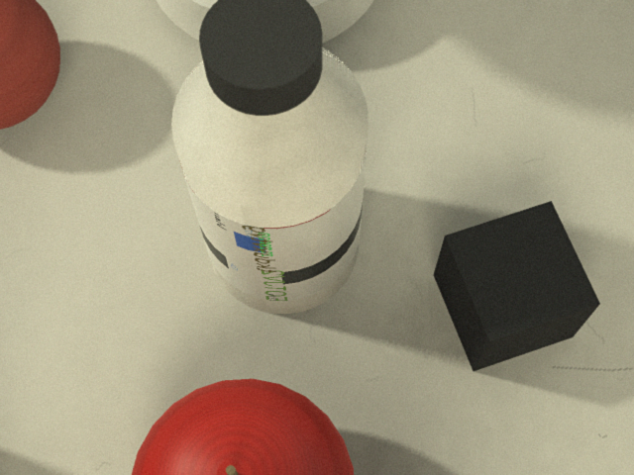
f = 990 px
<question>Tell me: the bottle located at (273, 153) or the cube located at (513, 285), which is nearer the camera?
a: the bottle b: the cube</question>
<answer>a</answer>
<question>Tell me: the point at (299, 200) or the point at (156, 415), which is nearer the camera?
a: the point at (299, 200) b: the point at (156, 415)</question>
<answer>a</answer>
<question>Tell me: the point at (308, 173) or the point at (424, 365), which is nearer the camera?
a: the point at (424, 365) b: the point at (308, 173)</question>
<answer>b</answer>
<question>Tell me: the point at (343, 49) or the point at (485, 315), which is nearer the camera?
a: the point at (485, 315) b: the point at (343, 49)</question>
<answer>a</answer>
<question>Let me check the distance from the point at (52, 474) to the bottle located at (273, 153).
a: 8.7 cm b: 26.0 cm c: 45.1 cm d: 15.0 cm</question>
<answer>d</answer>
